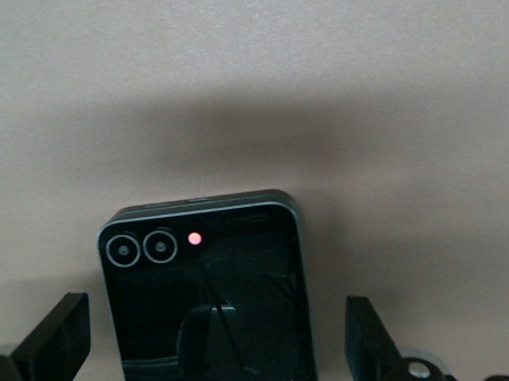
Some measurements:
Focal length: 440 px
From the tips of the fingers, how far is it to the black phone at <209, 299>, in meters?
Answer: Around 0.017 meters.
